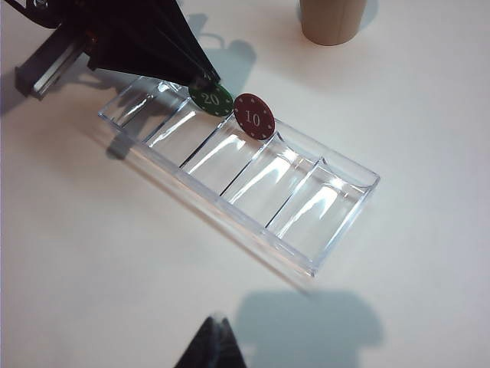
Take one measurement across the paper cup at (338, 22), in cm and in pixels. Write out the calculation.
Real size ≈ 4.9 cm
Edge pixels: (302, 22), (359, 22)
Apparent size = 359 - 302 = 57 px
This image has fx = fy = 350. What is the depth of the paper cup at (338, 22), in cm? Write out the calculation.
Distance = focal length × real size / apparent size = 350 × 4.9 / 57 = 30.1 cm
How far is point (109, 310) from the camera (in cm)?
22.9
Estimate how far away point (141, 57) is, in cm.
24.1
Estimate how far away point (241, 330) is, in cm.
21.3
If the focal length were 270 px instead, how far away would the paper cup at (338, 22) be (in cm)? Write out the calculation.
Distance = focal length × real size / apparent size = 270 × 4.9 / 57 = 23.2 cm
